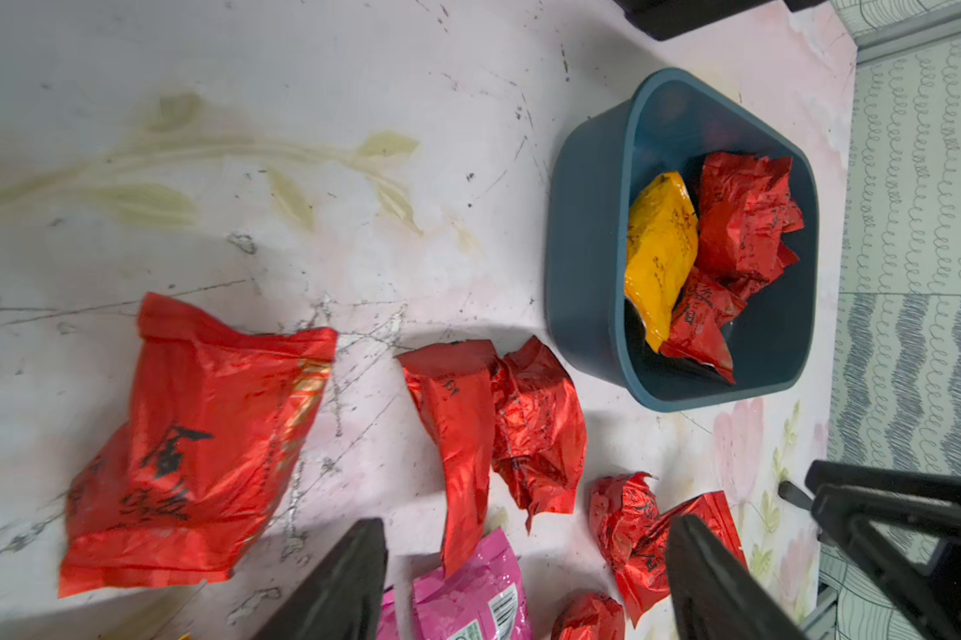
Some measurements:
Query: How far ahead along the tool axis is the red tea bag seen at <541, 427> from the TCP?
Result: ~10.1 centimetres
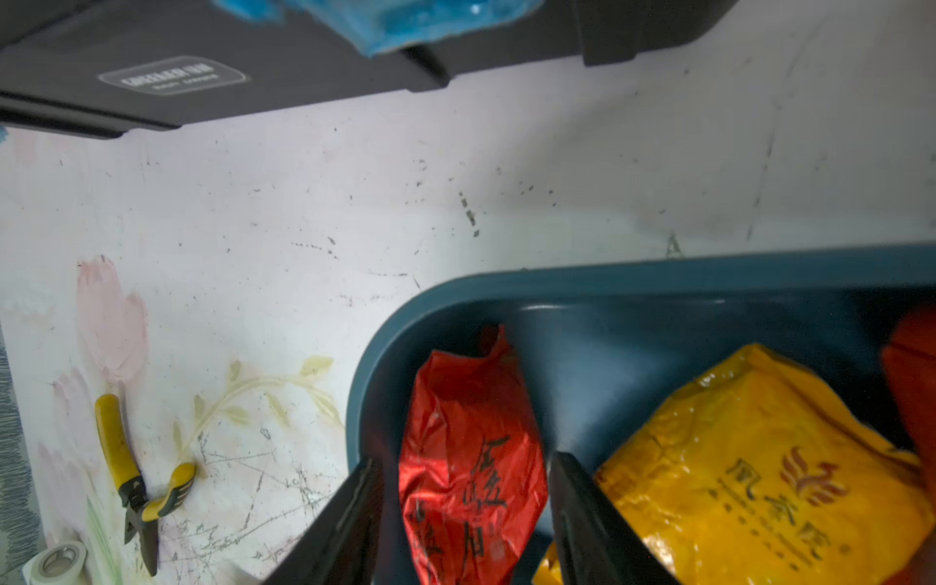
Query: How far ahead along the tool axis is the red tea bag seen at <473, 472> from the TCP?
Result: ~0.8 centimetres
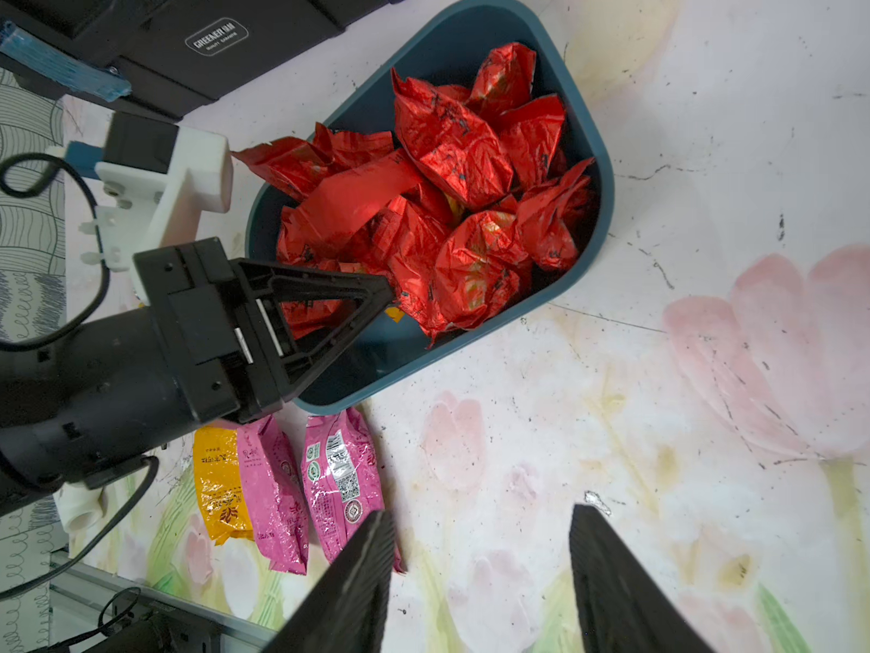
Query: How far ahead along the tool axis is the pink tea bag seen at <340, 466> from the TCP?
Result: ~14.2 centimetres
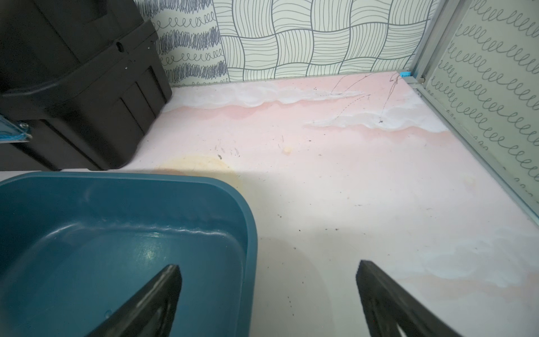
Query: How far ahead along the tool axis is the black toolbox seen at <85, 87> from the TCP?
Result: ~13.2 centimetres
